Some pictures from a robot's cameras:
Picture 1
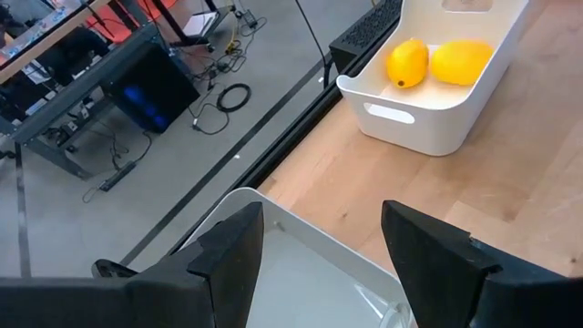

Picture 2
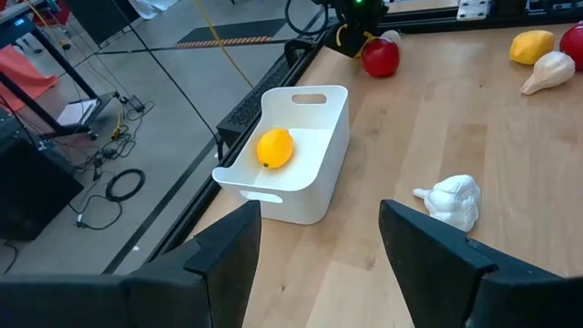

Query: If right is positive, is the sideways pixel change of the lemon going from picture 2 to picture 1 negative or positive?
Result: positive
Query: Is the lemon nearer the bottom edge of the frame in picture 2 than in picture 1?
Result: yes
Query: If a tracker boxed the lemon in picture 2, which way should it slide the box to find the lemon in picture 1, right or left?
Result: right
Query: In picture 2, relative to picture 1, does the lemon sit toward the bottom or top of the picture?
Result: bottom
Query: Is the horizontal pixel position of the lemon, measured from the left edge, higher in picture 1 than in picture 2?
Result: yes
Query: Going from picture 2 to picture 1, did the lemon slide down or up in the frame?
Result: up
